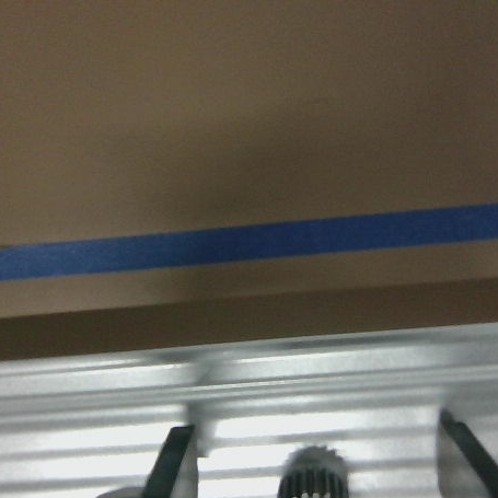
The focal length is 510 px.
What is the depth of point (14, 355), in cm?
15.7
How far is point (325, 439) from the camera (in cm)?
15.3
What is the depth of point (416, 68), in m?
0.14
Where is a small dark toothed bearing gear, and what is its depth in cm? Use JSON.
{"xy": [313, 491], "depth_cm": 14.4}
